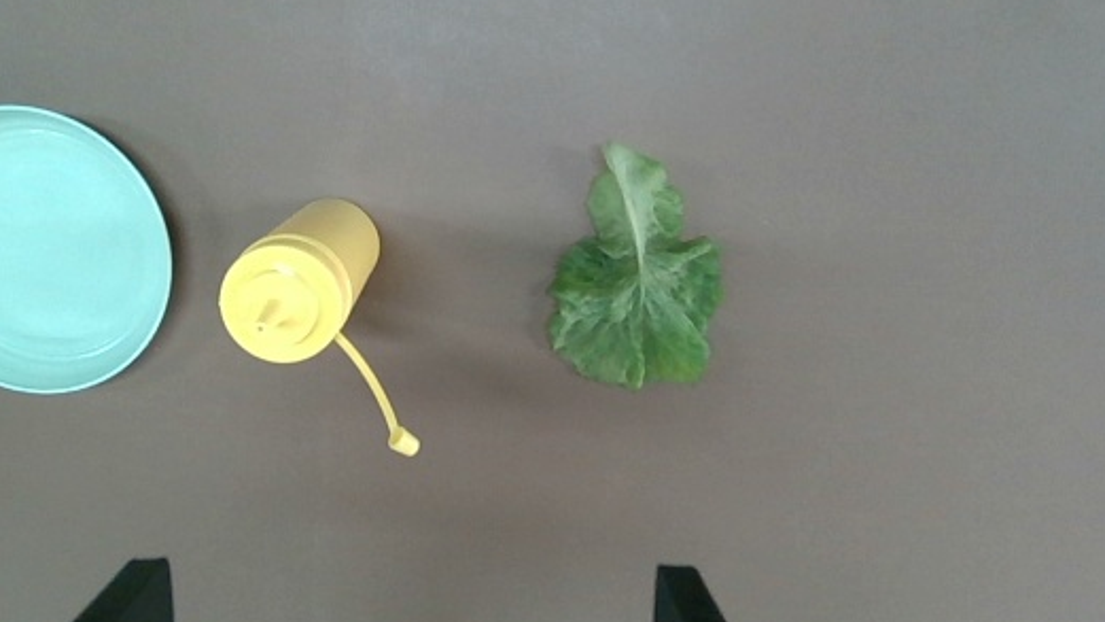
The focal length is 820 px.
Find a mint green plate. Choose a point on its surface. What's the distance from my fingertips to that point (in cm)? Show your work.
Where the fingertips would meet: pixel (422, 583), depth ≈ 16.4 cm
Mint green plate: pixel (26, 236), depth ≈ 56.8 cm
Ahead = object depth - fingertip depth = 56.8 - 16.4 = 40.4 cm
Right of the fingertips ≈ -30.3 cm
Down from the fingertips ≈ -9.3 cm
Distance = √(ahead² + right² + down²) = √(40.4² + (-30.3)² + (-9.3)²) = 51.3 cm
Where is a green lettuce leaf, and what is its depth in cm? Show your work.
Pixel: (633, 289)
Edges: (608, 380), (676, 192)
Apparent size = √((676 - 608)² + (380 - 192)²) = 200 px
Actual size ≈ 13.8 cm
Distance from the camera = focal length × actual size / apparent size = 820 × 13.8 / 200 = 56.6 cm
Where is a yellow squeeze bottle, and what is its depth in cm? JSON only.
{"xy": [289, 291], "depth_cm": 40.1}
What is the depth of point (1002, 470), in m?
0.59
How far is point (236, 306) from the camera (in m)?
0.41
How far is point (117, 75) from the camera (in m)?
0.55
